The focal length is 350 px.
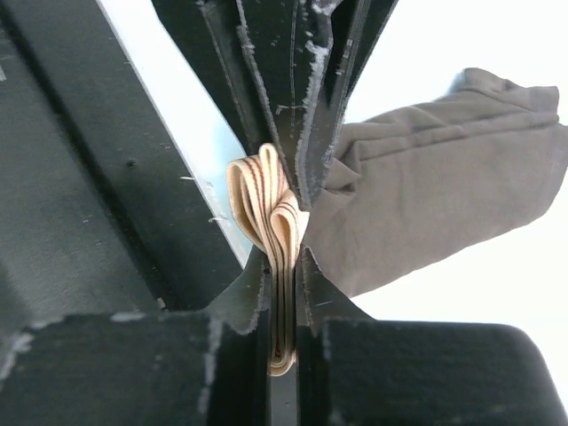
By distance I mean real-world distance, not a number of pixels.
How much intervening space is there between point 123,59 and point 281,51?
11.6cm

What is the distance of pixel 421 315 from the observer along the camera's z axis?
22.1cm

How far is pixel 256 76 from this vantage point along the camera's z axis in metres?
0.092

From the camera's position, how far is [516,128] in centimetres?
27.2

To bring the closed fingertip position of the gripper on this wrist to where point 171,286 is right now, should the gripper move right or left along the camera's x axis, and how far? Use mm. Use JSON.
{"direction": "left", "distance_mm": 52}

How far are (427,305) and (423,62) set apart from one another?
0.575 ft

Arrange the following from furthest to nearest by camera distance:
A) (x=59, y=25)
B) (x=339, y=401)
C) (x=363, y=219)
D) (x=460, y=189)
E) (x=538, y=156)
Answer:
(x=538, y=156) > (x=460, y=189) > (x=363, y=219) > (x=59, y=25) > (x=339, y=401)

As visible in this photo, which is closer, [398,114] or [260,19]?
[260,19]

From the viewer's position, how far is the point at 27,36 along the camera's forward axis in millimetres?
148

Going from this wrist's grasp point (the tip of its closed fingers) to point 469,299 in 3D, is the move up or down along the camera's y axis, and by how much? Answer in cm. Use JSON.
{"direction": "down", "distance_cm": 4.1}

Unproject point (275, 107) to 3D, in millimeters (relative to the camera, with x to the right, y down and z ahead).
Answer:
(-2, -33, 98)

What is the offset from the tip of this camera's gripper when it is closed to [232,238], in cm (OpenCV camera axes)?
(-2.4, -0.7, 2.5)

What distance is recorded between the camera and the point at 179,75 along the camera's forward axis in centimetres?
17.2

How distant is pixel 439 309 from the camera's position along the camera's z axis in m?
0.228

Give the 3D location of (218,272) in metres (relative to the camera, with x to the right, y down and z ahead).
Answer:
(-0.032, 0.027, 0.171)

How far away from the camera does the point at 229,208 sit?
0.176 meters

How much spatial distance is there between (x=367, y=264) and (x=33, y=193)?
17.4 centimetres

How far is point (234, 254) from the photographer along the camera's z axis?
6.89 inches

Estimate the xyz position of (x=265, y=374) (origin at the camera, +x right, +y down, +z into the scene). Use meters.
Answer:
(-0.002, 0.022, 0.048)

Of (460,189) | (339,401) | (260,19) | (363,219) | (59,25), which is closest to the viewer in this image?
(339,401)

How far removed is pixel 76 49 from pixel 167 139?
5.7 centimetres

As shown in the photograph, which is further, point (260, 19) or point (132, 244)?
point (132, 244)

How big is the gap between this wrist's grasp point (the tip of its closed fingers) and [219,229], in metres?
0.041

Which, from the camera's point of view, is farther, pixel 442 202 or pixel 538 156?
pixel 538 156

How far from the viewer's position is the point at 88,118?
0.155m

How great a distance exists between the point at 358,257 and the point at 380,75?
12.4 centimetres

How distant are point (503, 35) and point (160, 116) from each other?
0.992 feet
